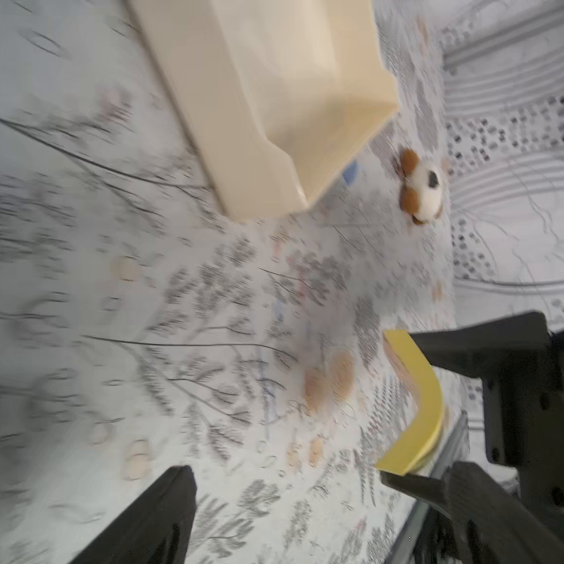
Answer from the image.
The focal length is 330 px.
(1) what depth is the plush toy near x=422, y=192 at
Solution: ~403 mm
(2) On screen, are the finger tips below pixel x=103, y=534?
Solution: no
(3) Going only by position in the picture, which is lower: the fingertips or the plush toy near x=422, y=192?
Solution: the fingertips
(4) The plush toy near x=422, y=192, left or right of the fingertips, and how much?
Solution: 131 mm to the right
